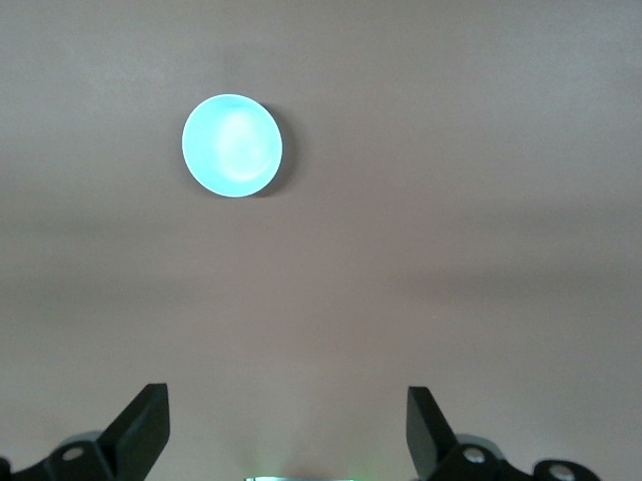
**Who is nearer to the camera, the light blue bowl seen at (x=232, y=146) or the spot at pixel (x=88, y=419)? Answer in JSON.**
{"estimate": "light blue bowl seen at (x=232, y=146)"}

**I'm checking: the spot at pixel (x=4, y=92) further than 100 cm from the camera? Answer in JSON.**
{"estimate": false}

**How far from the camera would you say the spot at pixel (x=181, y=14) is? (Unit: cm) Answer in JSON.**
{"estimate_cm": 48.9}

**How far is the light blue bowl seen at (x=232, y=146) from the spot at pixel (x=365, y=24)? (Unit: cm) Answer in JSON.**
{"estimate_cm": 21.8}

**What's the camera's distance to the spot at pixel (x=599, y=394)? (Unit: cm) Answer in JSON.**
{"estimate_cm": 59.9}

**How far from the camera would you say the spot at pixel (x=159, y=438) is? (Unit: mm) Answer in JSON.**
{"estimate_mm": 139}

